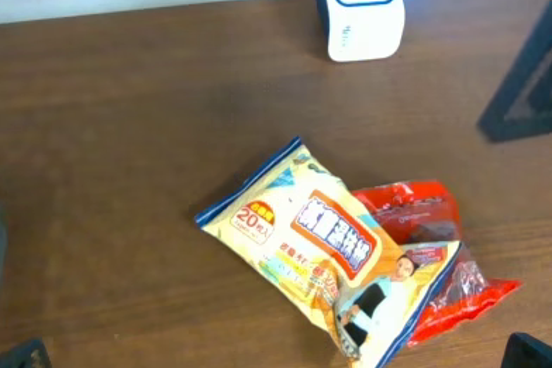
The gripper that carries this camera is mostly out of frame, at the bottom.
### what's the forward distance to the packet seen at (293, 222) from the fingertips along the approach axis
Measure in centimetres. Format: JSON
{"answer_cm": 28.3}

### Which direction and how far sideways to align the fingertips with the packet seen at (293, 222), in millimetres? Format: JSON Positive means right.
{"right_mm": 12}

